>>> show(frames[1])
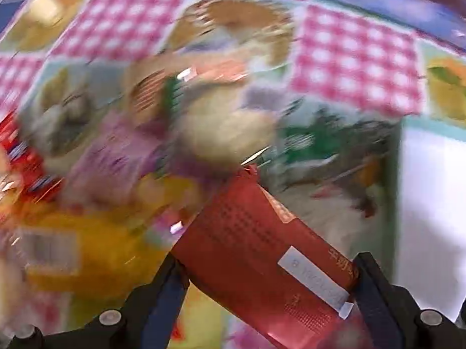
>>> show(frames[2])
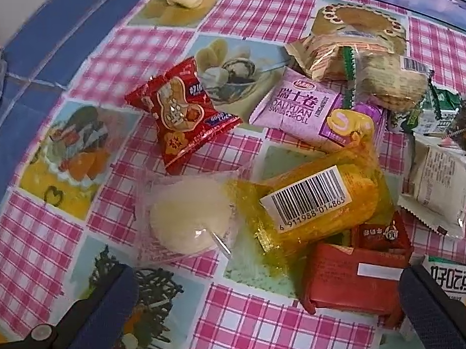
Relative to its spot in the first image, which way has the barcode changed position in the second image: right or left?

right

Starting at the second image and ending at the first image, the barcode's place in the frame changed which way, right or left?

left

